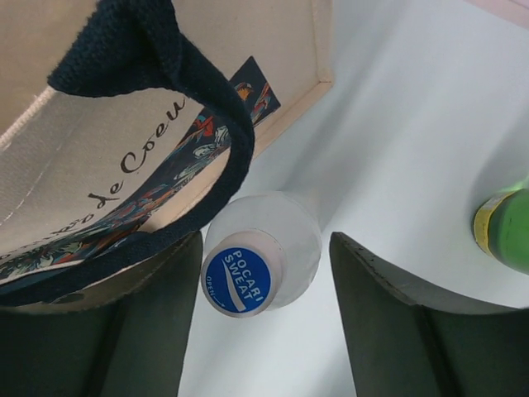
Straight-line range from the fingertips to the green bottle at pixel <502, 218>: 20 centimeters.
